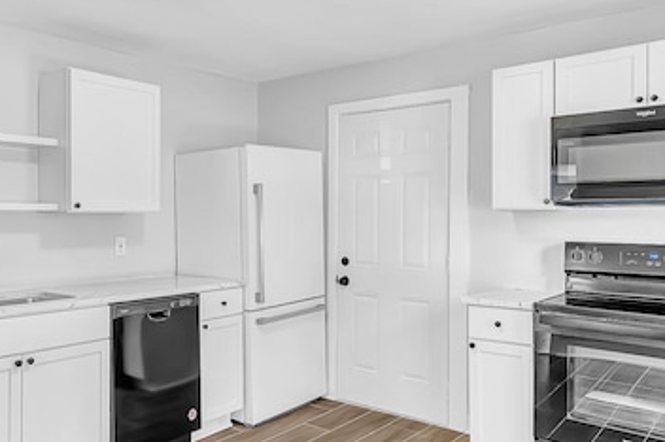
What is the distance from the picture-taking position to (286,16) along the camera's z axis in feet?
10.6

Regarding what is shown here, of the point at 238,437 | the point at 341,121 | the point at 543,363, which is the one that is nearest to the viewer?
the point at 543,363

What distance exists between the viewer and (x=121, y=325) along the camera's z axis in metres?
3.12

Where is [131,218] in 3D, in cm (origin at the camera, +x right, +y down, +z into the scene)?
(-128, -2, 385)

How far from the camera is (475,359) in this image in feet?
10.9

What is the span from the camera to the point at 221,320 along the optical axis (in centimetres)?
376

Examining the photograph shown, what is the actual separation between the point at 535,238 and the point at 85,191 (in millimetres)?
2485

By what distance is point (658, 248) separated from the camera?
324 centimetres

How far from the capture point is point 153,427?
331 centimetres

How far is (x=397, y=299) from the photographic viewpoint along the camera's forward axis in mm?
4223

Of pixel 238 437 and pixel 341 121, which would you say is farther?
pixel 341 121

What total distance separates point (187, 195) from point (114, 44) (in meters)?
1.08

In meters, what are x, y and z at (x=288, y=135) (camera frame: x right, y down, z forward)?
(-0.35, -0.65, 4.70)

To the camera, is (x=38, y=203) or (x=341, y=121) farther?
(x=341, y=121)

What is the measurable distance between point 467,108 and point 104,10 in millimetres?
2174

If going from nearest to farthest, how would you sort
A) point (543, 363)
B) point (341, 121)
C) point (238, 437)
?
point (543, 363)
point (238, 437)
point (341, 121)

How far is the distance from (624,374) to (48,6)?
124 inches

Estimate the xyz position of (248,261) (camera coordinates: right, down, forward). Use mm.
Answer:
(-535, 253, 3891)

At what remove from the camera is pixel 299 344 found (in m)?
4.29

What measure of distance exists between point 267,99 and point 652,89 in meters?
2.68

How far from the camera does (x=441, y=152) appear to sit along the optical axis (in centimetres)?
403

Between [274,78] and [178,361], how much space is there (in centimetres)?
231

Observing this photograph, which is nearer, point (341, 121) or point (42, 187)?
point (42, 187)
